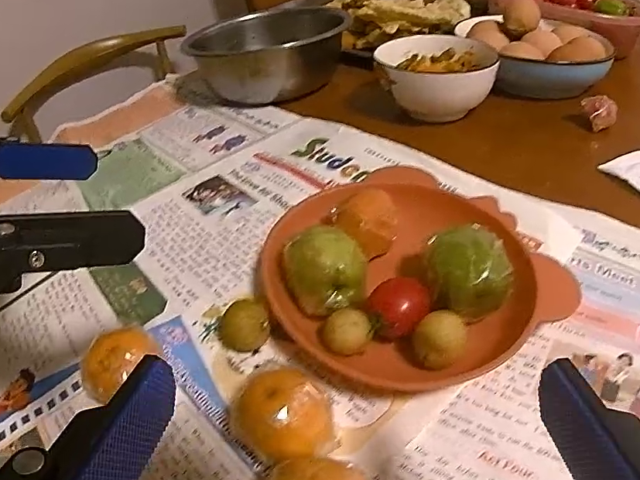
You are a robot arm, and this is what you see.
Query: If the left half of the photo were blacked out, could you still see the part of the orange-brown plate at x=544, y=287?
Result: Yes
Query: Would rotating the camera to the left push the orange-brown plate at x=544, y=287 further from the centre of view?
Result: Yes
